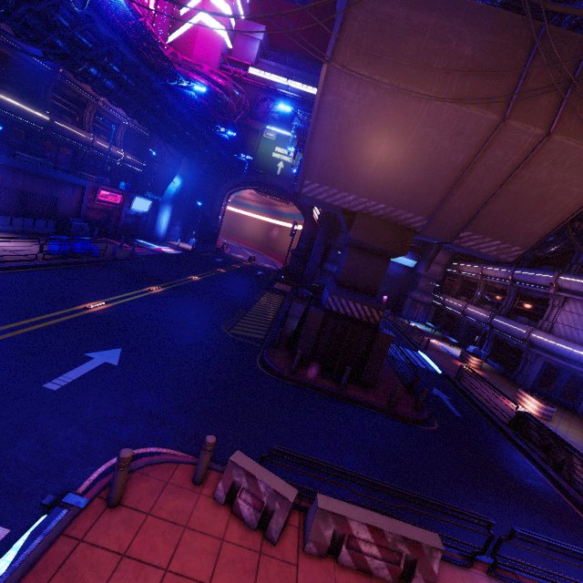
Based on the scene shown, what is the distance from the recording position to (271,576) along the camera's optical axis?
4883 mm

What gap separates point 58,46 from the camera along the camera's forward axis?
47.5 ft

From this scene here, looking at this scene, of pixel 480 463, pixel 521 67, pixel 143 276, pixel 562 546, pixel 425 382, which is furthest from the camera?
pixel 143 276

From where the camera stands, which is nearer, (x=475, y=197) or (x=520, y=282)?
(x=475, y=197)

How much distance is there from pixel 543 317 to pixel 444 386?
12.6 metres

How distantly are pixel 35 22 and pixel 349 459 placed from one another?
22.1 m

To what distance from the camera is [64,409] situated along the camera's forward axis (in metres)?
7.07

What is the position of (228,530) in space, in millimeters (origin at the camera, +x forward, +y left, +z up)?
(5367, 1166, -4403)

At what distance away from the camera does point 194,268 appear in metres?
28.1

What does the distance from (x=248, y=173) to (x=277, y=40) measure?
85.6ft

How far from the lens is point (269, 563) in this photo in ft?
16.6

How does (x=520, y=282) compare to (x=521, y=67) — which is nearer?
(x=521, y=67)

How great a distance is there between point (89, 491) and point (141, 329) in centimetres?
790

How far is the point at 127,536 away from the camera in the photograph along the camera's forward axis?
4773 millimetres

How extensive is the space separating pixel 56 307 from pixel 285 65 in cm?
4500

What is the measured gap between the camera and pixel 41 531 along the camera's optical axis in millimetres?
4465

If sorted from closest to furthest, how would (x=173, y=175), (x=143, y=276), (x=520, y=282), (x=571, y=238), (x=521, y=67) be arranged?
(x=521, y=67) < (x=571, y=238) < (x=143, y=276) < (x=520, y=282) < (x=173, y=175)

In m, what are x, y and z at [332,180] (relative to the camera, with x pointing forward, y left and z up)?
(12.12, -1.69, 4.60)

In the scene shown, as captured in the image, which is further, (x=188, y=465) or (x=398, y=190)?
(x=398, y=190)

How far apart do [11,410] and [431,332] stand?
36.8 meters

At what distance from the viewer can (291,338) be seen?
50.9 feet

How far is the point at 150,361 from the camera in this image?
1028 cm

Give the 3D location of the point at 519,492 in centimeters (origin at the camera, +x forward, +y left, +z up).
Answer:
(977, -765, -673)
